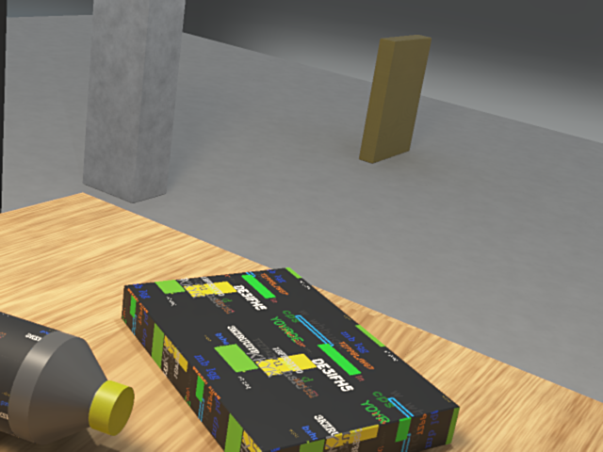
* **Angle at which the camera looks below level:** 20°
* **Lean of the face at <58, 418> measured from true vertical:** 4°
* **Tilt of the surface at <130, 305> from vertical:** 0°
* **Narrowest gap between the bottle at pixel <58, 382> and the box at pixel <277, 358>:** 2.1 in
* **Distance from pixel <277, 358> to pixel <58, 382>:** 6.4 in
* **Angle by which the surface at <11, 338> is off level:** 19°
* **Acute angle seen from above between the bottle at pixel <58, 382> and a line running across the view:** 19°
